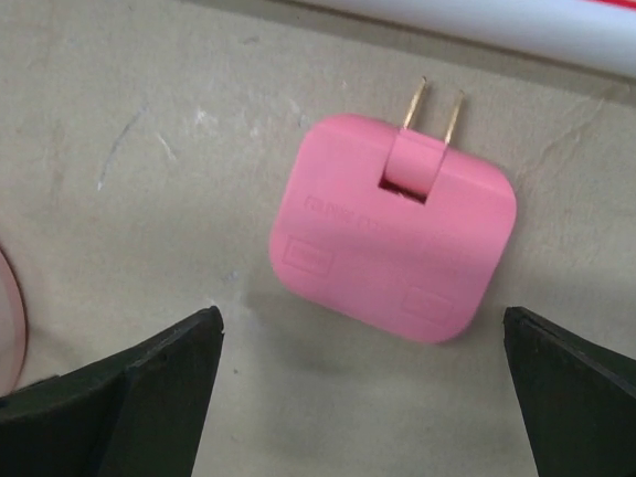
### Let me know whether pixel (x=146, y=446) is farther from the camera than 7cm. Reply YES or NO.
YES

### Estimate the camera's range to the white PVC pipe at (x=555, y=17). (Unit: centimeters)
Approximately 11.1cm.

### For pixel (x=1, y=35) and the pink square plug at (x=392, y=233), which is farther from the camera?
I think pixel (x=1, y=35).

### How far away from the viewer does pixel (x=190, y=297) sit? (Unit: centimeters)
Estimated at 17.3cm.

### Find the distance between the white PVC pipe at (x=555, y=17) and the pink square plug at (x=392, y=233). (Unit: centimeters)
Approximately 6.9cm.

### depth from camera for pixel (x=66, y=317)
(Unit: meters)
I'd estimate 0.186m.

